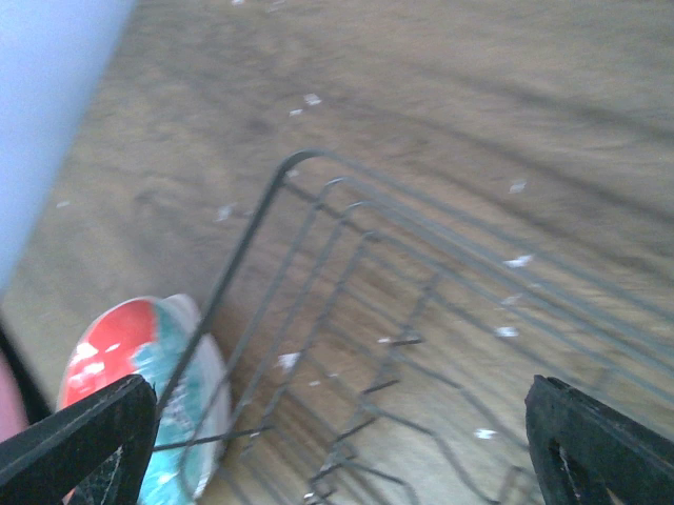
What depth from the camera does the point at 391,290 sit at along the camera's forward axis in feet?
1.016

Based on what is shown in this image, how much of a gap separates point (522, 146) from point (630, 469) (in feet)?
0.839

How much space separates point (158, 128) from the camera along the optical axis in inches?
19.38

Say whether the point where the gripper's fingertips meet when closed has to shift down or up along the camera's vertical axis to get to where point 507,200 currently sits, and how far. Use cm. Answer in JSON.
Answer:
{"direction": "up", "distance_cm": 7.0}

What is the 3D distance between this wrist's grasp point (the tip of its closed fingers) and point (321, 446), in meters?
0.250

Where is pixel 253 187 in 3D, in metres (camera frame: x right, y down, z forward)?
(-0.079, -0.063, 0.397)

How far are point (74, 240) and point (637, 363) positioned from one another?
615mm

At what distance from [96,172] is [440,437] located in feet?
1.739

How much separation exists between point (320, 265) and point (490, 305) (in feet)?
0.452

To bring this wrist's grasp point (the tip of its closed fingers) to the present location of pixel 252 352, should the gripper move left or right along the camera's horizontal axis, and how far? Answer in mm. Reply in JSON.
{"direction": "left", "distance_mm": 75}

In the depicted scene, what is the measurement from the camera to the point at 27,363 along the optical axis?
55.4cm

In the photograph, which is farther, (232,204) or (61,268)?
(61,268)

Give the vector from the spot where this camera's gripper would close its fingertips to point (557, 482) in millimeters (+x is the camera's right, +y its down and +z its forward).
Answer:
(43, 11, -14)

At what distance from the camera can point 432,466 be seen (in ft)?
0.898

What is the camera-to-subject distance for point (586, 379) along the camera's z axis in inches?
9.42

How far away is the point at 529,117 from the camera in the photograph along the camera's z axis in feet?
0.919

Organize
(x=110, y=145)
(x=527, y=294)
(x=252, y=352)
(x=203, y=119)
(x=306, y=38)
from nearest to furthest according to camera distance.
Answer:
(x=527, y=294) → (x=252, y=352) → (x=306, y=38) → (x=203, y=119) → (x=110, y=145)

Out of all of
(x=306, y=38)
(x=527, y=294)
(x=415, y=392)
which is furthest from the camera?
(x=306, y=38)

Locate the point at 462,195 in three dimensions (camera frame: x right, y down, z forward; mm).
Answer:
(92, -41, 295)

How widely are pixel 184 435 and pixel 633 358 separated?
340 mm

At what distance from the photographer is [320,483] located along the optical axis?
31.2cm

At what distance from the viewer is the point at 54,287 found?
1.809ft

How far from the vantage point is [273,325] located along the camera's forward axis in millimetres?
359

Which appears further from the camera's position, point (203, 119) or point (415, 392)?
point (203, 119)

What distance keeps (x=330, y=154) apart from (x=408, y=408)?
214 millimetres

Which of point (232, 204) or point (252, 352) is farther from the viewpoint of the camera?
point (232, 204)

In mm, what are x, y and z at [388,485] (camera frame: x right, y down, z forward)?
(37, 164, 287)
